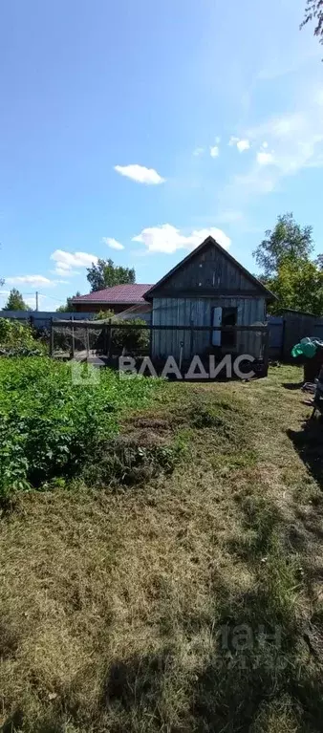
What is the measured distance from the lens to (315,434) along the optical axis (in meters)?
5.63

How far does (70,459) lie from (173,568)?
5.83 feet

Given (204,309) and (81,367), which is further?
(204,309)

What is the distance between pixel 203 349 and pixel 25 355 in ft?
18.7

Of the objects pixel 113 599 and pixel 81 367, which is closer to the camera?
pixel 113 599

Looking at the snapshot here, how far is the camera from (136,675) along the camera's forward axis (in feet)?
6.21

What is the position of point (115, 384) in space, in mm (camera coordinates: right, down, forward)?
(-899, 352, 7555)

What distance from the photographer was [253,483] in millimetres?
4004

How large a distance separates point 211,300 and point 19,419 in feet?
33.1

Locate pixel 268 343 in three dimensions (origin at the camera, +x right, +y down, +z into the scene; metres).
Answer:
(3.08, -0.66, 11.25)

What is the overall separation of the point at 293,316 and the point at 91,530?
14.9 metres

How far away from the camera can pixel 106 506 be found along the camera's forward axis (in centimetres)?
347

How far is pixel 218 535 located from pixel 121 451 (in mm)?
1460

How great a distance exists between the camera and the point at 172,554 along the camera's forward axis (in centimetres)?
284

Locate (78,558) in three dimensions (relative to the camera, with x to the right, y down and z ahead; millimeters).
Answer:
(-586, 1362, 2760)

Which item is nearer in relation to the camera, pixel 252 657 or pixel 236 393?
pixel 252 657

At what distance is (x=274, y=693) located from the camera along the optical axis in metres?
1.82

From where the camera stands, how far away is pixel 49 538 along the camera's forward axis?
2.99 m

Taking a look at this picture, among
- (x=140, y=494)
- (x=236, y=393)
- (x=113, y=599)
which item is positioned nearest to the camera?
(x=113, y=599)

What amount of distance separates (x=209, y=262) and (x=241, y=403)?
7304mm

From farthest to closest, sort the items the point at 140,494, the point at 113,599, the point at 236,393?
1. the point at 236,393
2. the point at 140,494
3. the point at 113,599

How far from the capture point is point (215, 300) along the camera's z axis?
517 inches

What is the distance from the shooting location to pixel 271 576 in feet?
8.55
